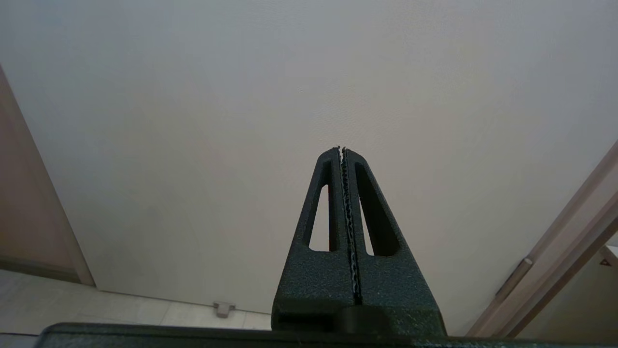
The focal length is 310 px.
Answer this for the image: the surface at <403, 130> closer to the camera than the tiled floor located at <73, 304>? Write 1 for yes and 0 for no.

1

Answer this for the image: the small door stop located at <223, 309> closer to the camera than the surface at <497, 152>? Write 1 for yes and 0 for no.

0

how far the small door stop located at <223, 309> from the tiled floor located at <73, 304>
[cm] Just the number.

41.0

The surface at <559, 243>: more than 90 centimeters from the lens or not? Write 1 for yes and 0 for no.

0

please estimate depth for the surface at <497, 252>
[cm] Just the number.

59.8

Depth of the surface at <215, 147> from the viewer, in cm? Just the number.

49.3

